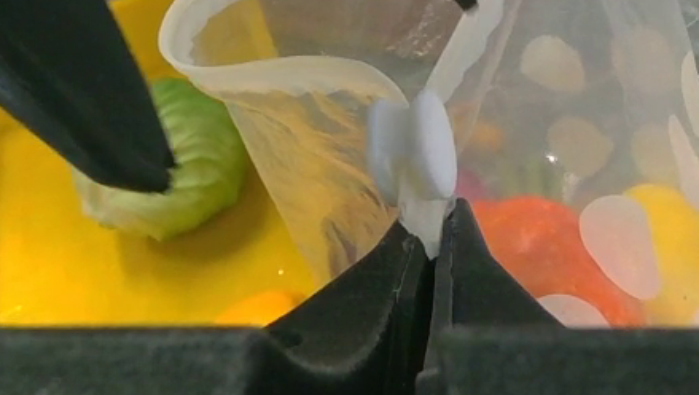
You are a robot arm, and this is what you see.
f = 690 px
- How far off is the surface at (x=124, y=83) from the surface at (x=174, y=263) (cm)?
= 36.9
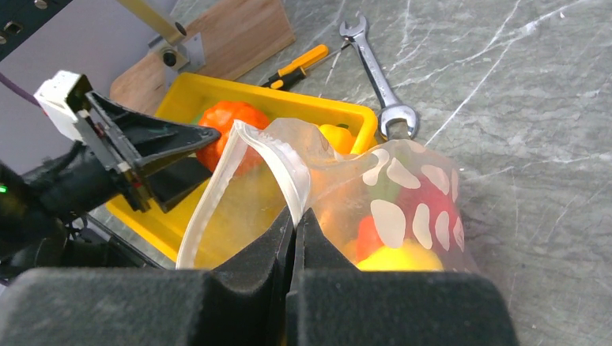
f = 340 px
- How far off is the surface at (x=251, y=90) from the surface at (x=201, y=31) (cm)?
= 29.6
